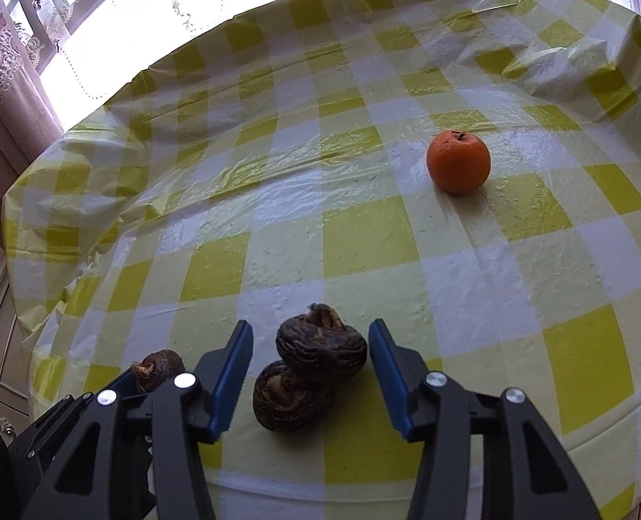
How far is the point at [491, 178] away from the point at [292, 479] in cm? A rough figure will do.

22 cm

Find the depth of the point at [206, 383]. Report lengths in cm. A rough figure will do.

8 cm

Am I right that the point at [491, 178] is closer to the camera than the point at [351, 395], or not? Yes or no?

no

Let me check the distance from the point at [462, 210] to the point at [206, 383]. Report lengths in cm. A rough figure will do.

17 cm

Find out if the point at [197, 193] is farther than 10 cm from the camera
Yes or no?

yes

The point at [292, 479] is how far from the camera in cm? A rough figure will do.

10 cm

